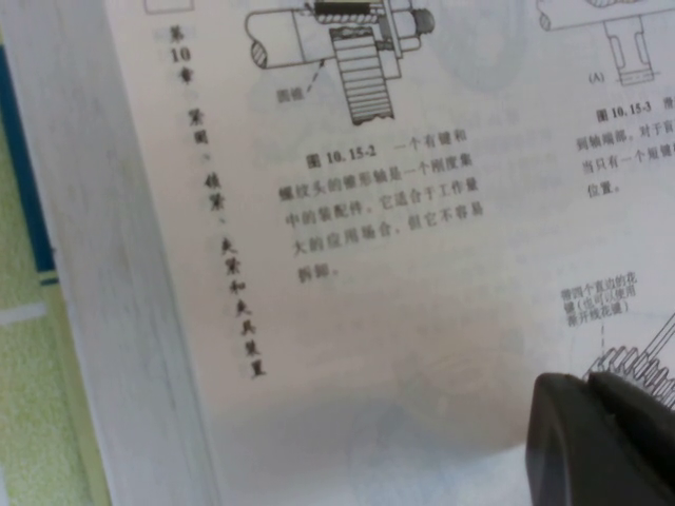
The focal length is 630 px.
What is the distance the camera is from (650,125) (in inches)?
5.20

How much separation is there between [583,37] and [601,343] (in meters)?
0.06

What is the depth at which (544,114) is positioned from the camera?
0.413ft

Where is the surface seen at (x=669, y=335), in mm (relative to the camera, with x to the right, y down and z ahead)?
(67, 15, 129)

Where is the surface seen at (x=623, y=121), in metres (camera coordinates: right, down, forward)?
(0.059, -0.028, 0.130)

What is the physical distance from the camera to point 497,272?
12.1 cm

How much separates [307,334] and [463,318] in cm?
3.0

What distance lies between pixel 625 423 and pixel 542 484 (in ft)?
0.06

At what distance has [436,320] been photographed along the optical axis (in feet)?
0.39

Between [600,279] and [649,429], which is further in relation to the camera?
[600,279]

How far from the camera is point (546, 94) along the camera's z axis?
0.13 metres

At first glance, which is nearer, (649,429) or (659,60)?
(649,429)

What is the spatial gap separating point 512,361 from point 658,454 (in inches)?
1.45

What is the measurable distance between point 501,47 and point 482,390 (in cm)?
6.6

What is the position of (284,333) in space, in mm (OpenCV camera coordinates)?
(-9, 13, 112)

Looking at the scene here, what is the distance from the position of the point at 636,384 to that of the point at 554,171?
0.148ft

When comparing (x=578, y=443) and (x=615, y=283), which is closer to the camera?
(x=578, y=443)

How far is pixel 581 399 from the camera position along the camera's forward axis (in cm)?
9.8

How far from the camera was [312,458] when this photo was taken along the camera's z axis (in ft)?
0.37

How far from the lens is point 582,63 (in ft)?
0.42

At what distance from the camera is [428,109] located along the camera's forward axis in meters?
0.12
